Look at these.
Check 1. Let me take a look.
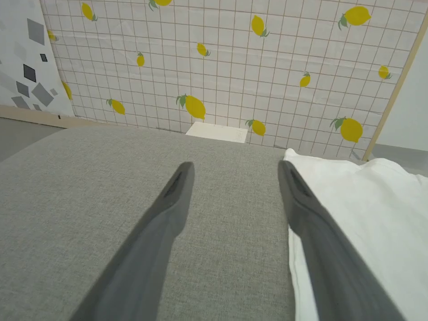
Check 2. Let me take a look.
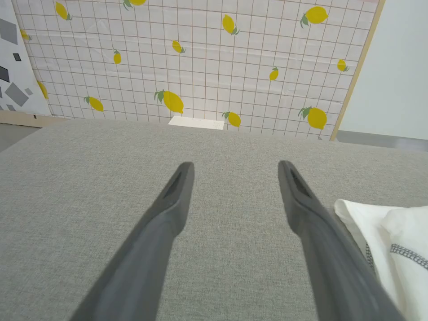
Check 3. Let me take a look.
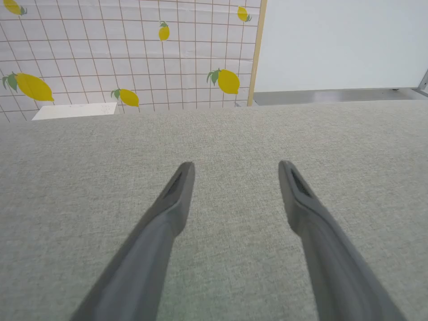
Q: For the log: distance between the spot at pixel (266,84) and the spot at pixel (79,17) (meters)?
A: 0.740
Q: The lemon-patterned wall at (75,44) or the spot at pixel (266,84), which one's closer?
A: lemon-patterned wall at (75,44)
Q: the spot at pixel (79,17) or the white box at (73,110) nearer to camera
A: spot at pixel (79,17)
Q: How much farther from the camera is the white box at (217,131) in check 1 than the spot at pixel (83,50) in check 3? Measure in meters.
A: 0.230
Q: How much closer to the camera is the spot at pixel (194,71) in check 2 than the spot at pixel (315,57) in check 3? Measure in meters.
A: 0.130
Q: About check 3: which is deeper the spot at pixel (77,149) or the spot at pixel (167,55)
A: spot at pixel (167,55)
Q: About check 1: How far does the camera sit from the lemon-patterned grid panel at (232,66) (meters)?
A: 0.760
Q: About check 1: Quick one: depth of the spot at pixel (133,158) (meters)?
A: 0.317
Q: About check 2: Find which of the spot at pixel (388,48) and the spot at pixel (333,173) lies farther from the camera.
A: spot at pixel (388,48)
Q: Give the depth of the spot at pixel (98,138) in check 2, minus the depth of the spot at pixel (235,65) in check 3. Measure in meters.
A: -0.364
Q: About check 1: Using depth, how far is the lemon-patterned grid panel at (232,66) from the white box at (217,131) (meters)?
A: 0.244
